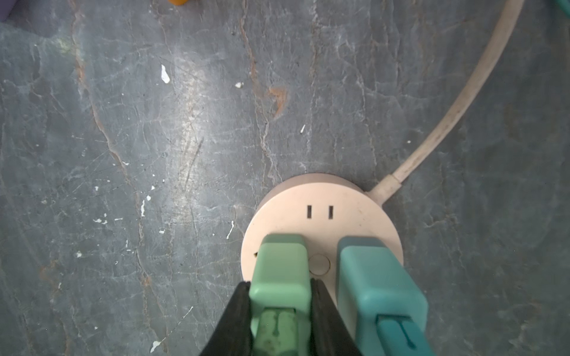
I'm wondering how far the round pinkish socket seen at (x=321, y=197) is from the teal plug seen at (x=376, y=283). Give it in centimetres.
about 4.6 centimetres
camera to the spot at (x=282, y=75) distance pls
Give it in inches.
about 5.3 inches
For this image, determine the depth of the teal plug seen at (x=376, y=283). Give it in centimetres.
about 7.9 centimetres
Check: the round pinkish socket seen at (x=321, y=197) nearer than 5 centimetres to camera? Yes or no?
no
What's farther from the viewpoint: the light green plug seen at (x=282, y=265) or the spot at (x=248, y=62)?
the spot at (x=248, y=62)
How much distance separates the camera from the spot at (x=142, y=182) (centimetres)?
about 15.8 centimetres
